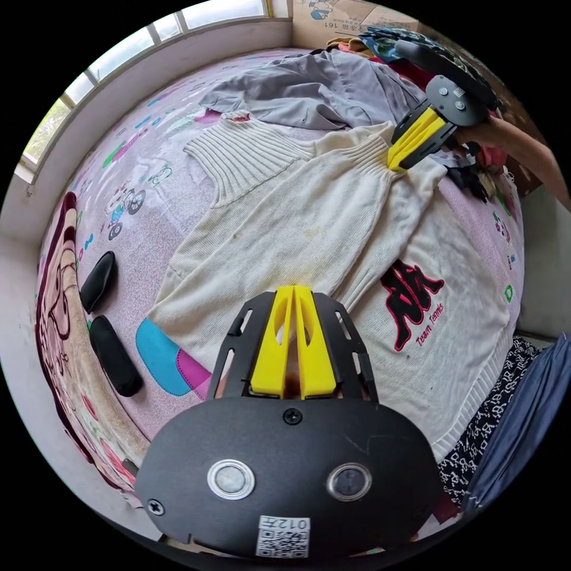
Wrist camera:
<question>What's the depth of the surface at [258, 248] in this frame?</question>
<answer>~210 millimeters</answer>
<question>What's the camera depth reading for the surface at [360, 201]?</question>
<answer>~175 millimeters</answer>
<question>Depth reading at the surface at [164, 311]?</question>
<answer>~176 millimeters</answer>
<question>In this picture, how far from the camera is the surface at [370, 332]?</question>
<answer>~184 millimeters</answer>
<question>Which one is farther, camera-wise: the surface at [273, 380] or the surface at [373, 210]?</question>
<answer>The surface at [373, 210]</answer>
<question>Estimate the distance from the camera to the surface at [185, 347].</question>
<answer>~186 millimeters</answer>
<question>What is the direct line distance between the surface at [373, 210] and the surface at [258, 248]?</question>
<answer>~150 millimeters</answer>
